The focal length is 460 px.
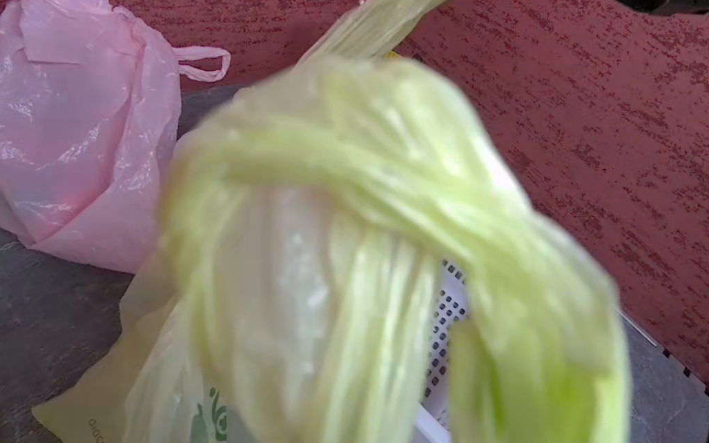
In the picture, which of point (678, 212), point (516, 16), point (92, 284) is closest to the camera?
point (92, 284)

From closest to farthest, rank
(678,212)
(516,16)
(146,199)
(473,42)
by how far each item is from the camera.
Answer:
1. (146,199)
2. (678,212)
3. (516,16)
4. (473,42)

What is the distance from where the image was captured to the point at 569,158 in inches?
28.02

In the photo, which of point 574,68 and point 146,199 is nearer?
point 146,199

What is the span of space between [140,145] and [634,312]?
0.712 m

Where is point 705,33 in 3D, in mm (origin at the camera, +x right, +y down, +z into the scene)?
(426, -215, 552)

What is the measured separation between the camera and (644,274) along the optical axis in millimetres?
691

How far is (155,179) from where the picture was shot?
373mm

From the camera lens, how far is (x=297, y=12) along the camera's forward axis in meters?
0.694

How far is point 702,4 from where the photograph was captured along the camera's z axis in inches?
6.61

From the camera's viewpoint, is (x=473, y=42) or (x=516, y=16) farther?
(x=473, y=42)

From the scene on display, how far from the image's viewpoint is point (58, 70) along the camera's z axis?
36.0 centimetres

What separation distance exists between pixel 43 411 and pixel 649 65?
0.732m

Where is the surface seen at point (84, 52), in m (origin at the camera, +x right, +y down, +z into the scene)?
(-0.218, -0.128, 0.364)

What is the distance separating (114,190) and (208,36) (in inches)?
13.19

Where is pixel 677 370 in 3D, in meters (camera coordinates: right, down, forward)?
(0.411, 0.175, 0.615)

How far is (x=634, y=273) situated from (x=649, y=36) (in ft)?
1.037

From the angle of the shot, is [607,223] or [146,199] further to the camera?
[607,223]

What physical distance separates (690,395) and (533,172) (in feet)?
1.120

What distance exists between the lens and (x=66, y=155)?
1.198 ft

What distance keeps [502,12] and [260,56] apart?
0.386 metres

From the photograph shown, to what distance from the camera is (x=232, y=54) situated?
665 millimetres

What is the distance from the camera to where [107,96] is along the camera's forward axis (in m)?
0.375
